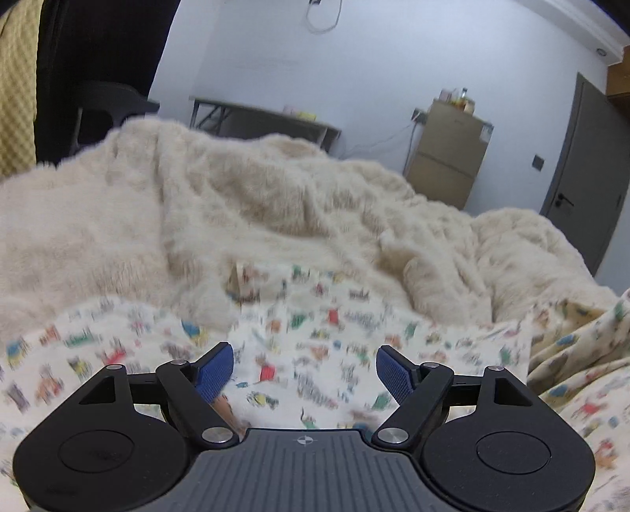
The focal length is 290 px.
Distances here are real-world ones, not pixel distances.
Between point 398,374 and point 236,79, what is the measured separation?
2.70 meters

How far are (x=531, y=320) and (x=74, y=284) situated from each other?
0.43 m

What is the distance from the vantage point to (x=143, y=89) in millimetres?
1347

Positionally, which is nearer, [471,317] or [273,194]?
[471,317]

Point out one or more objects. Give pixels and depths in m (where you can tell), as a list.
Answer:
- tan cabinet (449,158): 1.399 m
- grey door (583,177)
- fluffy cream blanket (236,205): 0.443 m
- dark chair (114,106): 0.871 m
- cream garment (315,335): 0.232 m

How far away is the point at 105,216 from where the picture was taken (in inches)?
11.24

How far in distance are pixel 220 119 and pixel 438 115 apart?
5.134 ft

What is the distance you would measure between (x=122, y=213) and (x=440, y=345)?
38.1 cm

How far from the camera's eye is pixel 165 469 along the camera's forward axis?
45 millimetres

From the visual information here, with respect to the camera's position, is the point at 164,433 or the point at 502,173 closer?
the point at 164,433

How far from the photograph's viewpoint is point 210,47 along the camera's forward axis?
1.86m

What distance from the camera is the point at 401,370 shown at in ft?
0.34

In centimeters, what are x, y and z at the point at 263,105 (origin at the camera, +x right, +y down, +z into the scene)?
(-33.8, -135.1, 209.4)

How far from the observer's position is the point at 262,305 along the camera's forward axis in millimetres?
254

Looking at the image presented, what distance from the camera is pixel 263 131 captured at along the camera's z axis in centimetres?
199.5

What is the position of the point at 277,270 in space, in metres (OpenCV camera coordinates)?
(-0.027, -0.002, 0.285)

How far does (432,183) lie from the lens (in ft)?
4.88

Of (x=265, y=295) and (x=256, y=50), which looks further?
(x=256, y=50)
